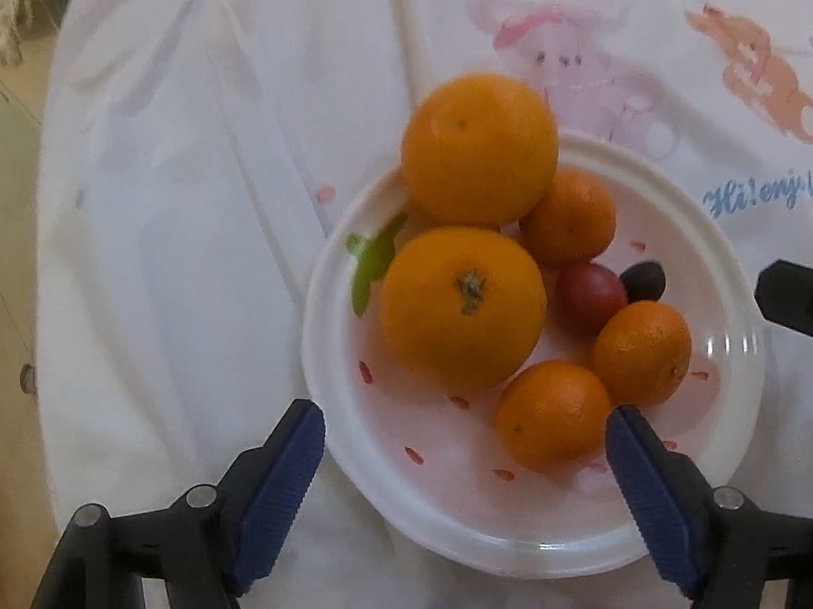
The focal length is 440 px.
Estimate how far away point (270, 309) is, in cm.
17.3
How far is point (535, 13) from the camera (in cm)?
24.8
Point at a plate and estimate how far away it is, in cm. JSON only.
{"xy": [423, 454], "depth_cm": 16.3}
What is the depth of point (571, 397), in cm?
14.8
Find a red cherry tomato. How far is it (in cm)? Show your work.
Position in the image: (588, 291)
Edges: (560, 321), (610, 270)
Size in the image = √((610 − 560)² + (321 − 270)²) = 71 px
True size ≈ 3.0 cm
Distance = focal length × true size / size in the image = 440 × 3.0 / 71 = 18.6 cm
